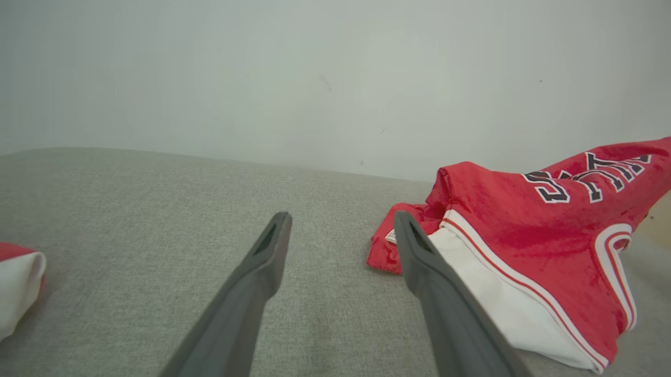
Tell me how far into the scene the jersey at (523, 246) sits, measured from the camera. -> Maybe 0.213 metres.
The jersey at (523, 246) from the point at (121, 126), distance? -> 0.664 metres
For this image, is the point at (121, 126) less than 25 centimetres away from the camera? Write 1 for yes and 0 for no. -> 0
